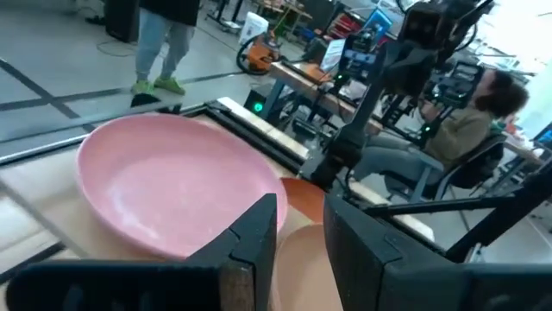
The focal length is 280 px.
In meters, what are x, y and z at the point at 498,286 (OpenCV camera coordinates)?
(0.028, 0.016, 0.035)

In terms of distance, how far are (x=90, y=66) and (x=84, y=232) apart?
9.882 ft

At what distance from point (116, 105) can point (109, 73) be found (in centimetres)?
58.1

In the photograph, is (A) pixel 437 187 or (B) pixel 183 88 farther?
(B) pixel 183 88

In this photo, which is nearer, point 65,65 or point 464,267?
point 464,267

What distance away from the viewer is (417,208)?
66.1 cm

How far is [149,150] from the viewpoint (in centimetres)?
31.0

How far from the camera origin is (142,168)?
0.29 meters

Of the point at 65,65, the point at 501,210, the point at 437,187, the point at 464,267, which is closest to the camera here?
the point at 464,267

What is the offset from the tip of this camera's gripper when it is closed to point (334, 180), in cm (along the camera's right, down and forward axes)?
(13.4, 3.8, 60.6)

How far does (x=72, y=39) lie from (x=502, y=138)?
3.98 m

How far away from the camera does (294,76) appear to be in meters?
1.78

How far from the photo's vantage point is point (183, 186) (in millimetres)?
303

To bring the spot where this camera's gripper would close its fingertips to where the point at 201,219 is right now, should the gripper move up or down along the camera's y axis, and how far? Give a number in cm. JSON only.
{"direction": "down", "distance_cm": 4.2}

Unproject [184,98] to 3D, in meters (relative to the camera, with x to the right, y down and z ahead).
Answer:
(-0.972, -0.611, 2.894)

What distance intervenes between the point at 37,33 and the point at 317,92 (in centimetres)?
278.3

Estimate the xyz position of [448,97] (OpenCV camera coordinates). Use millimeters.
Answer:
(228, -81, 371)

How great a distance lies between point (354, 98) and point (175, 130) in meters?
1.71

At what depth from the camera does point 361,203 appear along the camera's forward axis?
71.1cm

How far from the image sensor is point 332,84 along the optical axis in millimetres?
1986

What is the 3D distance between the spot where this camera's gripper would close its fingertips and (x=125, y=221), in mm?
183

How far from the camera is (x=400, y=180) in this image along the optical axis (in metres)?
2.17

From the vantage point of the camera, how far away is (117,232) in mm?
203

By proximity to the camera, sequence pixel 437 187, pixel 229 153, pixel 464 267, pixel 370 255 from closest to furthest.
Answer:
pixel 464 267 → pixel 370 255 → pixel 229 153 → pixel 437 187

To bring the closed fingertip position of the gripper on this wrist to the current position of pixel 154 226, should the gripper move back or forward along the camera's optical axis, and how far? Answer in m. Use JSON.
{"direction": "forward", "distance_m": 0.131}

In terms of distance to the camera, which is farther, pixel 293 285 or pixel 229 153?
pixel 229 153

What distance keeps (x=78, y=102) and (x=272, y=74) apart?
149.6cm
